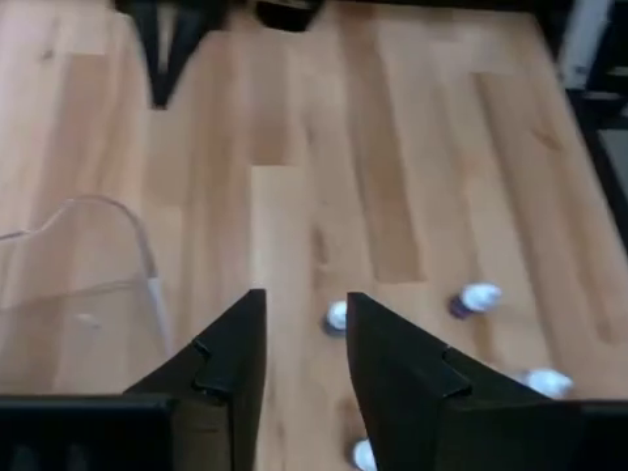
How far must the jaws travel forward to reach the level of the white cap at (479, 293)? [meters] 0.161 m
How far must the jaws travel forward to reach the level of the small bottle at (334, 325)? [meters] 0.148 m
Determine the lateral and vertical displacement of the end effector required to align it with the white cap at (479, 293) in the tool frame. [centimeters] 12.8 cm to the right, 7.7 cm down
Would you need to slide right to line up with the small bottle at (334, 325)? Yes
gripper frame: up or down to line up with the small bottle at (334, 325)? Down
